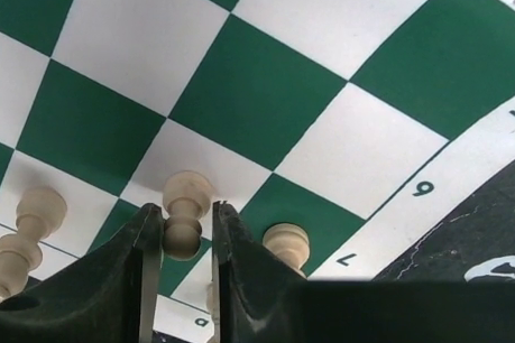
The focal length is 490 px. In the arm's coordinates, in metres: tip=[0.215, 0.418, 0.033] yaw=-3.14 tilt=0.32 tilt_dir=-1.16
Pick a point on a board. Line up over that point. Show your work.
Board: pixel (322, 42)
Spot straight below the gripper: (184, 213)
Offset right in the image ~ 0.035 m
Offset up in the image ~ 0.053 m
Image right, in the arm's axes = (cos(yaw), sin(yaw)) = (cos(-3.14), sin(-3.14)) = (-1.000, -0.002)
Image up, in the arm's axes = (-sin(yaw), cos(yaw)) = (0.002, -1.000)
Move = offset right * image right + offset up * image up = 0.035 * (-1.000, -0.002) + 0.053 * (0.002, -1.000) = (-0.035, -0.053) m
New position = tip + move = (0.215, 0.418) + (-0.035, -0.053) = (0.180, 0.365) m
Length of the move = sqrt((-0.035)**2 + (-0.053)**2) = 0.064 m
Lined up before moving (within 0.02 m)? 0.064 >= 0.02, so no
